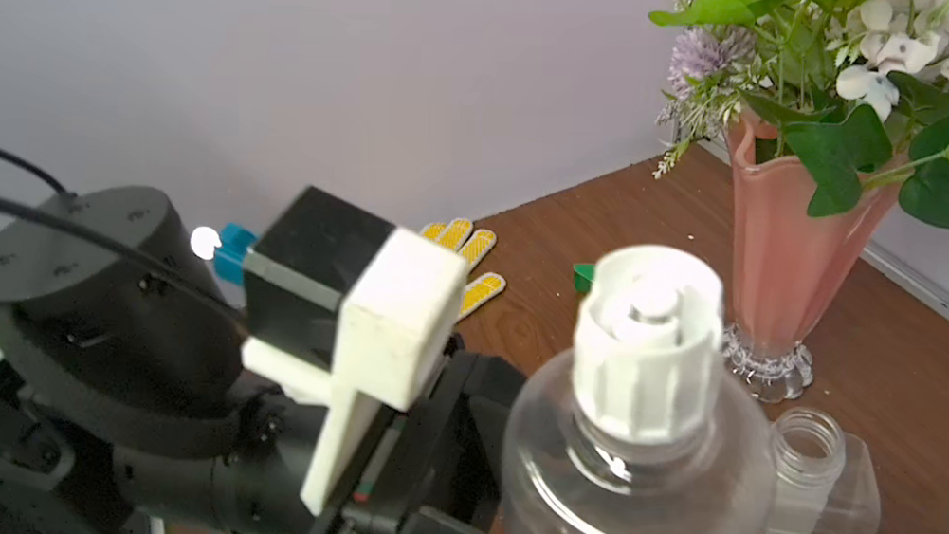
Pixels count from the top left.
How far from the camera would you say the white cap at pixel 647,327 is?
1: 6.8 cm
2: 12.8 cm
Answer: 2
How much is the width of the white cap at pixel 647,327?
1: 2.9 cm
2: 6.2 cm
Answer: 1
